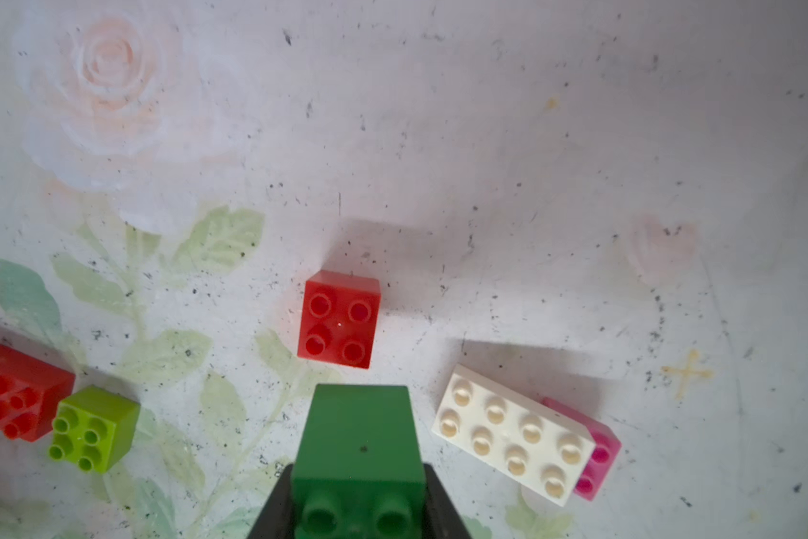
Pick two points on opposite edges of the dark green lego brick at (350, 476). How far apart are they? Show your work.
True size ≈ 3.3 cm
Edge pixels: (291, 476), (424, 476)
Size in pixels = 424 - 291 = 133 px
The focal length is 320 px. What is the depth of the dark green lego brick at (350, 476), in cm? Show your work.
Depth = focal length * true size / size in pixels = 320 * 3.3 / 133 = 7.9 cm
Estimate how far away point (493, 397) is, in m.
0.154
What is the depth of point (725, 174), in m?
0.155
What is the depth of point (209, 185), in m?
0.167
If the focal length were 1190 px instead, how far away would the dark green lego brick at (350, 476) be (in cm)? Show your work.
Depth = focal length * true size / size in pixels = 1190 * 3.3 / 133 = 29.5 cm
